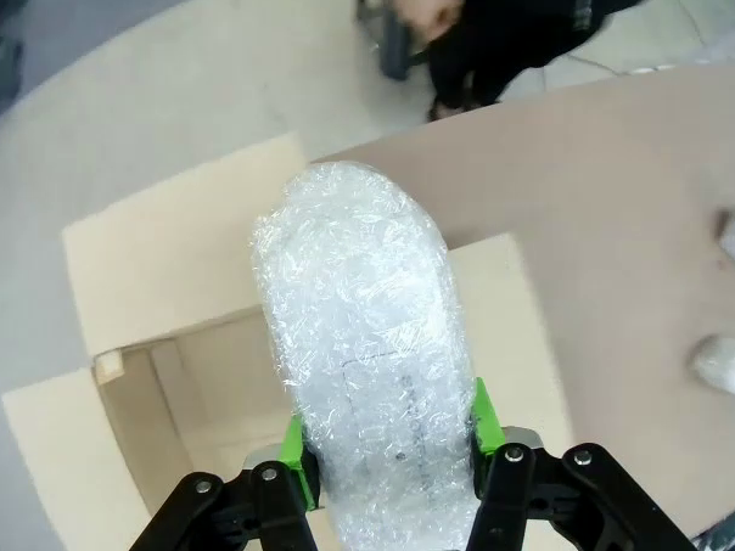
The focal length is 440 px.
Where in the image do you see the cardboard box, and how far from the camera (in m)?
(139, 268), 0.326 m

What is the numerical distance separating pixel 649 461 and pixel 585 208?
0.302m

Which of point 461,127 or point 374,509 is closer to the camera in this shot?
point 374,509

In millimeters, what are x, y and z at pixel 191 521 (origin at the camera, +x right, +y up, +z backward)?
(-40, -56, -85)

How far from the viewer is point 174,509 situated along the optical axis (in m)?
0.088

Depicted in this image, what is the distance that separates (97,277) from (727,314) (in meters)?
0.663

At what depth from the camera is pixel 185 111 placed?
131.3 centimetres

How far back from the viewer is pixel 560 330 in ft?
1.352

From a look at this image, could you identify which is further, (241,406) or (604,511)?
(241,406)

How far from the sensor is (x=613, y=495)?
8.0 centimetres

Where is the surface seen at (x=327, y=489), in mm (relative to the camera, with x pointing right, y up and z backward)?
(-12, -66, -125)

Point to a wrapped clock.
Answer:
(358, 318)

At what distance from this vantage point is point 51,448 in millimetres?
315

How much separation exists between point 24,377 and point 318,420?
1.862 metres

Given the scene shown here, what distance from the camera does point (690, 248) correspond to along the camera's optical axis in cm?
40.1

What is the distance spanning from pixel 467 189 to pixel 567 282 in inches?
5.41

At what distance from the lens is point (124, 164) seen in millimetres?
1323

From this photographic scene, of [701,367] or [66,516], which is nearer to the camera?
[66,516]

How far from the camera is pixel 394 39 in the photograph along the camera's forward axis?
1.067m
